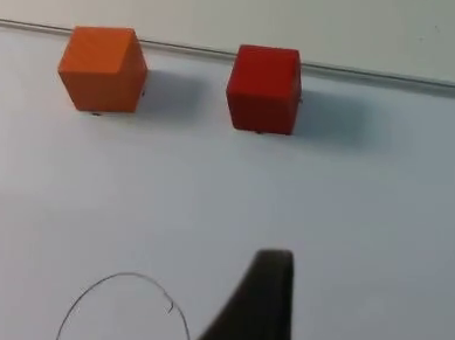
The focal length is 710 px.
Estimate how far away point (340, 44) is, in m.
0.638
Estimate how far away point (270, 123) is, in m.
0.562
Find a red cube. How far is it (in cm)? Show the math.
Pixel: (266, 90)
Edge pixels: (259, 132), (268, 47)
Span in the image = √((268 − 259)² + (132 − 47)²) = 85 px
Physical span ≈ 6.9 cm
Depth = focal length × physical span / span in the image = 710 × 6.9 / 85 = 57.6 cm
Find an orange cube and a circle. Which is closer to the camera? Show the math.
Orange cube: at (102, 69), depth ≈ 55.4 cm
Circle: at (125, 320), depth ≈ 49.1 cm
Depths: 49.1 < 55.4
Closer to the camera: circle
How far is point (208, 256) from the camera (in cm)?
51.6
